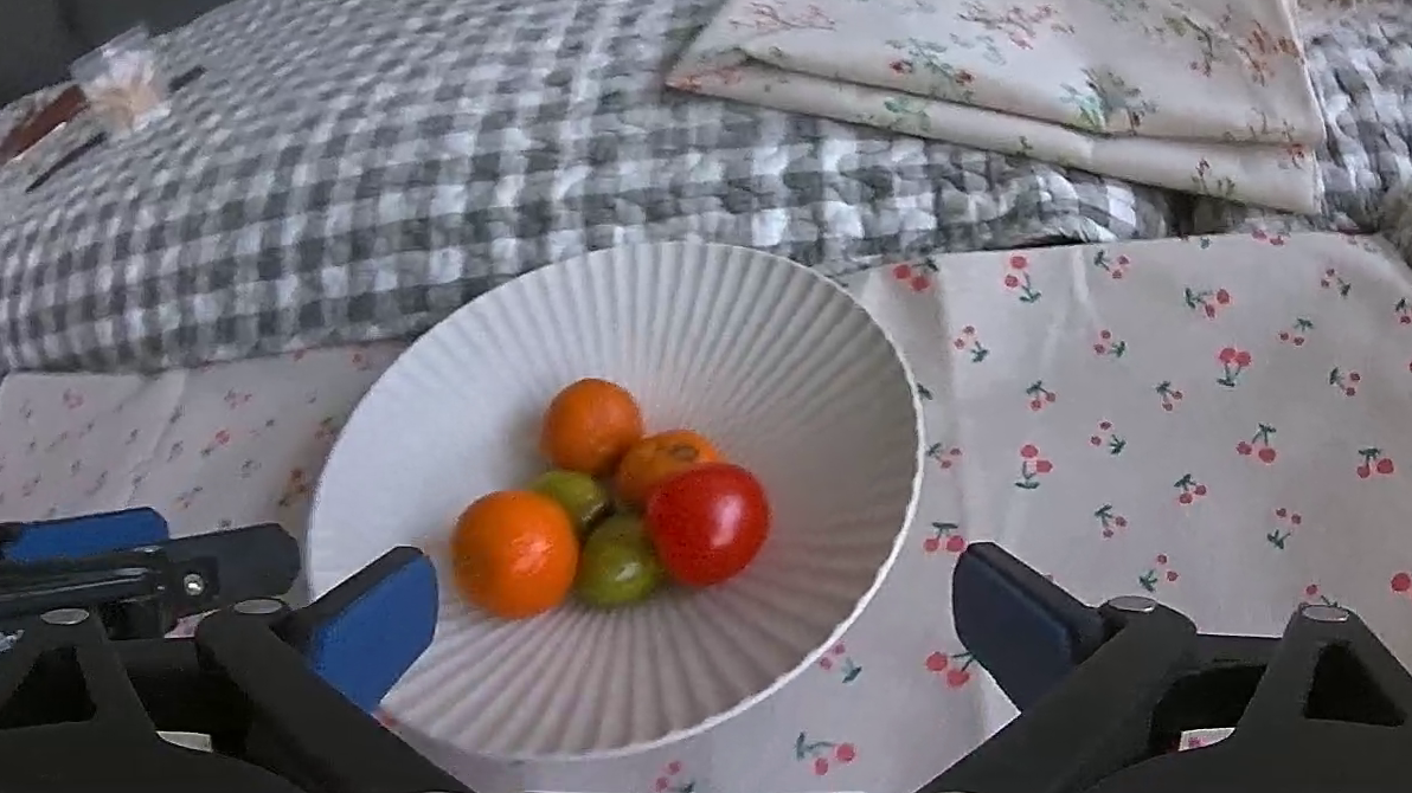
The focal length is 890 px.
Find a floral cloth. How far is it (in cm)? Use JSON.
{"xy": [1112, 19], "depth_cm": 39.1}
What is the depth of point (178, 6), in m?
0.855
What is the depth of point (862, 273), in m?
0.345
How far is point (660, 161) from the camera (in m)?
0.395
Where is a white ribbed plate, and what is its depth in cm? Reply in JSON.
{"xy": [738, 345], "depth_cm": 33.2}
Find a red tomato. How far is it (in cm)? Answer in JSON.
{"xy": [705, 516], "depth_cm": 25.8}
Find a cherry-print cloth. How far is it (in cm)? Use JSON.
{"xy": [1238, 431], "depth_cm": 26.5}
